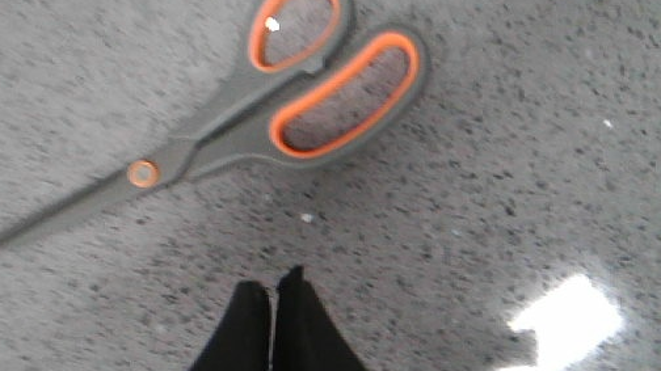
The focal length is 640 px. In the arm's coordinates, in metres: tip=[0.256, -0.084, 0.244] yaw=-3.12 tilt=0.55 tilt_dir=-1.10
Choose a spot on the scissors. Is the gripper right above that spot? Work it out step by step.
Scissors: pixel (248, 117)
Going straight down, the gripper lands at: (352, 282)
Gap right in the image ≈ -0.042 m
Gap up in the image ≈ 0.063 m
Image right, in the arm's axes = (cos(yaw), sin(yaw)) = (cos(-3.12), sin(-3.12)) = (-1.000, -0.022)
Image up, in the arm's axes = (-sin(yaw), cos(yaw)) = (0.022, -1.000)
Move = gap right * image right + gap up * image up = -0.042 * (-1.000, -0.022) + 0.063 * (0.022, -1.000) = (0.043, -0.062) m
Target = tip + move = (0.256, -0.084) + (0.043, -0.062) = (0.299, -0.146) m
Distance to move = sqrt(0.043^2 + (-0.062)^2) = 0.075 m
Lined up (within 0.02 m)? 0.075 >= 0.02, so no
